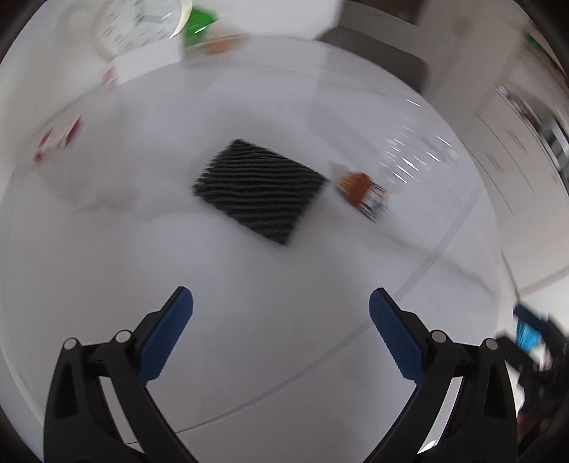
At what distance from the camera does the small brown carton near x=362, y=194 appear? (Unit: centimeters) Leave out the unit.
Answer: 25.0
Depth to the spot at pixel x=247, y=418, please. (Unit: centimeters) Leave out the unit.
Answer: 14.7
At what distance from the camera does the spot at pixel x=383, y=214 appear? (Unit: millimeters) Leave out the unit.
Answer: 258
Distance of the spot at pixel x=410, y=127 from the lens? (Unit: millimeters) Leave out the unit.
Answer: 369
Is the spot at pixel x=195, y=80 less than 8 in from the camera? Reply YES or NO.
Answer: NO
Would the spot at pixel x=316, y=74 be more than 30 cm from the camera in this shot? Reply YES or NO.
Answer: YES
